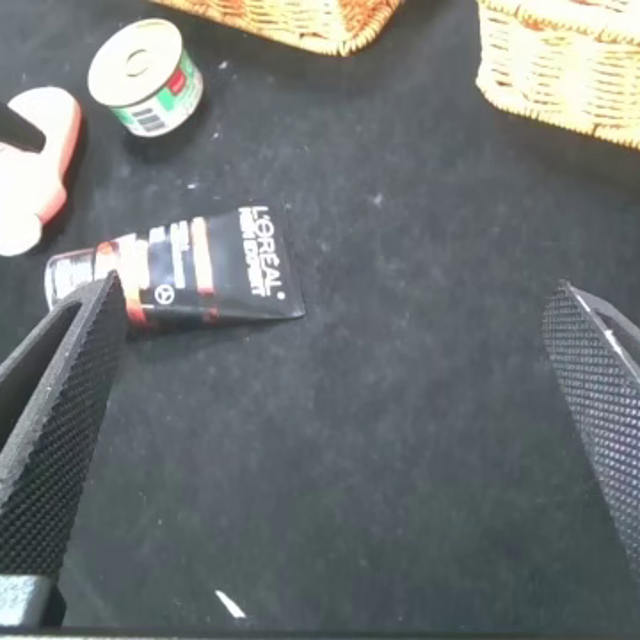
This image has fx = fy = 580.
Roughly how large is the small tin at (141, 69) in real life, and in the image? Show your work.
True size ≈ 7.3 cm
Edges: (110, 38), (187, 115)
Size in the image = √((187 - 110)² + (115 - 38)²) = 109 px
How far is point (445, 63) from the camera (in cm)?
31.8
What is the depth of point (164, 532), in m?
0.288
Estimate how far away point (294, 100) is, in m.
0.349
